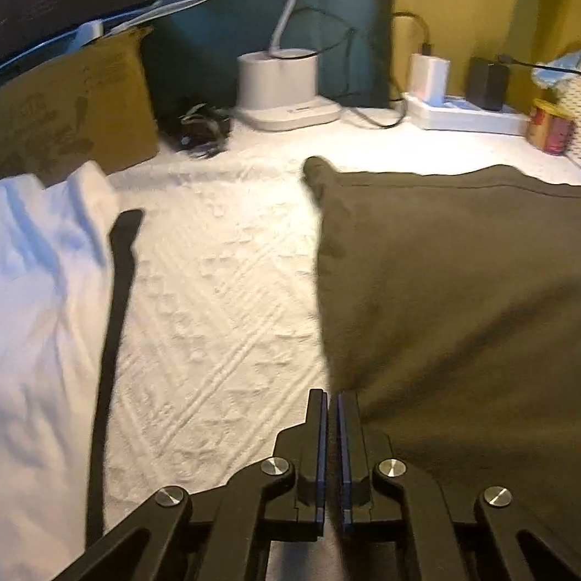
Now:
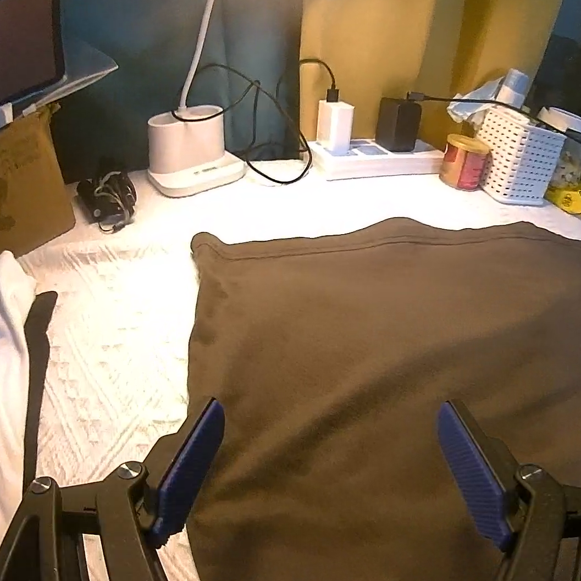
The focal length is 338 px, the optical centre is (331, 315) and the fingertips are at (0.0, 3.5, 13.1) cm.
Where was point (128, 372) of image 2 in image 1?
[240, 286]
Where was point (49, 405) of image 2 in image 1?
[135, 324]
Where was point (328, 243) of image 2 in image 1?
[440, 180]
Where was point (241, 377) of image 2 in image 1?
[378, 293]
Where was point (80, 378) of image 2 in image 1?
[178, 293]
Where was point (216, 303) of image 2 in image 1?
[341, 221]
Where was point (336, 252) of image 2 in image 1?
[448, 188]
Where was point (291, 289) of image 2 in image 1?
[416, 213]
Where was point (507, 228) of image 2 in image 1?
out of view
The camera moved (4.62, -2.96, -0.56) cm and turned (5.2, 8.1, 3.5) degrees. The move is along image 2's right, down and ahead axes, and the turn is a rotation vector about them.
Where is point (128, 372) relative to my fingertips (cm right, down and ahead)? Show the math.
In image 1: (240, 286)
Lens distortion: too large to triangulate
Depth by eye ≈ 16.9 cm
Right of the camera ≈ -11.7 cm
Down from the camera ≈ 3.3 cm
Offset = (right, down, depth) − fingertips = (-11.7, 3.3, 16.9) − (0.0, 3.5, 13.1) = (-11.7, -0.2, 3.8) cm
Between the fingers? no
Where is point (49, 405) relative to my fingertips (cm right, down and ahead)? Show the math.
In image 1: (135, 324)
Lens distortion: too large to triangulate
Depth by eye ≈ 14.2 cm
Right of the camera ≈ -16.6 cm
Down from the camera ≈ 5.3 cm
Offset = (right, down, depth) − fingertips = (-16.6, 5.3, 14.2) − (0.0, 3.5, 13.1) = (-16.6, 1.8, 1.1) cm
Between the fingers? no
